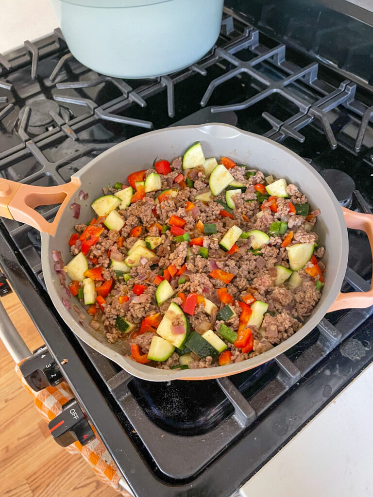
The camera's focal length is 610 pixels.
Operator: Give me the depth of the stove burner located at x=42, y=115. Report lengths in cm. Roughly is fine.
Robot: 76 cm
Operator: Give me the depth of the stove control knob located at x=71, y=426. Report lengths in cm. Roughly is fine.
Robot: 56 cm
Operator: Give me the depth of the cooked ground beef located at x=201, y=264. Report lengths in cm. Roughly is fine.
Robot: 62 cm
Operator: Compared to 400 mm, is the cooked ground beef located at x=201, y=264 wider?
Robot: nope
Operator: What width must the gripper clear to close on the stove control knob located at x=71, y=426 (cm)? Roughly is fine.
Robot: 4 cm
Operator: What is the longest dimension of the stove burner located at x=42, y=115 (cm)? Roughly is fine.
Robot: 6 cm
